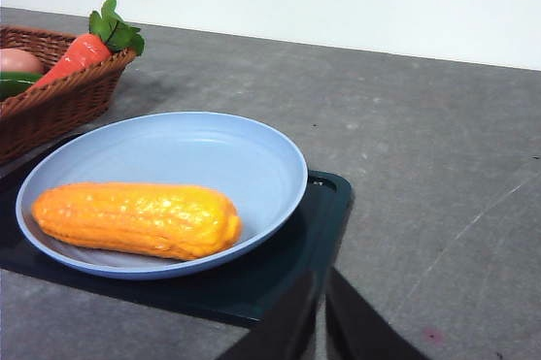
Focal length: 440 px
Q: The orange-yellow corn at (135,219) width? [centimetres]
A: 4.3
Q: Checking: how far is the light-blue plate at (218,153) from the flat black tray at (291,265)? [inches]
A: 5.7
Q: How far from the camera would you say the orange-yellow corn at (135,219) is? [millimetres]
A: 263
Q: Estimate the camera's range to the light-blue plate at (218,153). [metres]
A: 0.390
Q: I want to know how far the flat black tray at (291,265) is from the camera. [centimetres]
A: 29.1
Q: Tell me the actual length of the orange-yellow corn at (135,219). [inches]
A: 5.2
